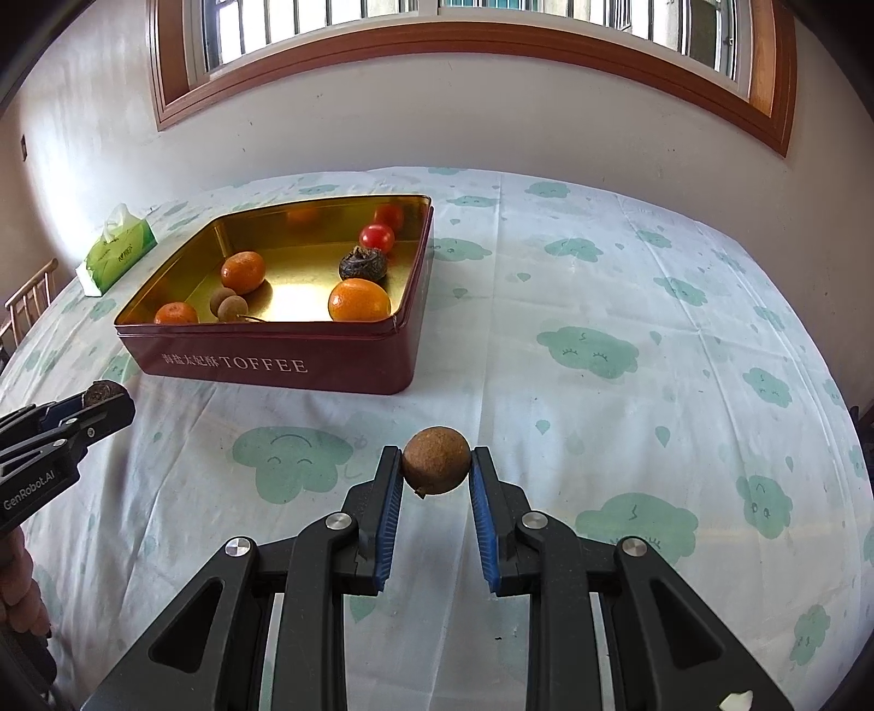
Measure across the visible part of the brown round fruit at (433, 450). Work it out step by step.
Physical size ≈ 2.3 cm
Edges: (428, 428), (443, 492)
Size in the image = √((443 - 428)² + (492 - 428)²) = 66 px
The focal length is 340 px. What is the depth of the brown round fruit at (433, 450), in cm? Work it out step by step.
Distance = focal length · physical size / size in the image = 340 · 2.3 / 66 = 11.8 cm
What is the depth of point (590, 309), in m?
0.236
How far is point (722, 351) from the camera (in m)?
0.209
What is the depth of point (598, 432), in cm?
16.7
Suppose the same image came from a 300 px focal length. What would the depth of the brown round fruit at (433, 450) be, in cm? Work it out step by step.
Distance = focal length · physical size / size in the image = 300 · 2.3 / 66 = 10.5 cm
